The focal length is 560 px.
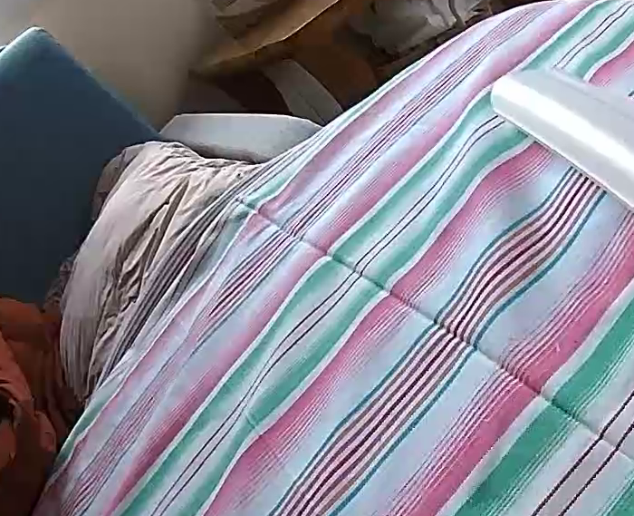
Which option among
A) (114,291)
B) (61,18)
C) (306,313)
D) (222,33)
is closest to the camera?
(306,313)

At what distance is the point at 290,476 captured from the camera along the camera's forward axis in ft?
0.82

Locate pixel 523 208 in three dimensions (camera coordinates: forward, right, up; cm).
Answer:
(27.5, 10.4, 2.9)

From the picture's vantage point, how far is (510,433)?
7.61 inches

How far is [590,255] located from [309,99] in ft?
2.75

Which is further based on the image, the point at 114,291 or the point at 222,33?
the point at 222,33

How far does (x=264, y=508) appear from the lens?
248mm

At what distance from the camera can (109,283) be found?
0.58 metres

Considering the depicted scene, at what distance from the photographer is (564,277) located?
230mm

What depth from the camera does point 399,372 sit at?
0.826 ft

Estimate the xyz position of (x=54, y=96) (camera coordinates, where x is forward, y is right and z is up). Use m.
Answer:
(0.865, -0.450, 0.304)

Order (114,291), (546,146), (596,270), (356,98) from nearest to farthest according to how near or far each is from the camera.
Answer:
1. (596,270)
2. (546,146)
3. (114,291)
4. (356,98)

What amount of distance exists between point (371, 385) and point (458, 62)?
306mm

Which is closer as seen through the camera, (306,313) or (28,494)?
(306,313)

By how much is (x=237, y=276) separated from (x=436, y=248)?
0.16 m

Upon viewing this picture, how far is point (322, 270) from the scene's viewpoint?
34.3cm

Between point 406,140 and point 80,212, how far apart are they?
68.3cm

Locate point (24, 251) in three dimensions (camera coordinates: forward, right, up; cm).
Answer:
(86.5, -49.7, 4.2)

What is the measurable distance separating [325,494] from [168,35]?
3.889ft

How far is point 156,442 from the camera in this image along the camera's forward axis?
0.34 m

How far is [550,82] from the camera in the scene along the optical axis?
0.29 meters

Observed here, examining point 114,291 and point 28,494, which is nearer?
point 28,494

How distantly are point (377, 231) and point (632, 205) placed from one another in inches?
6.39
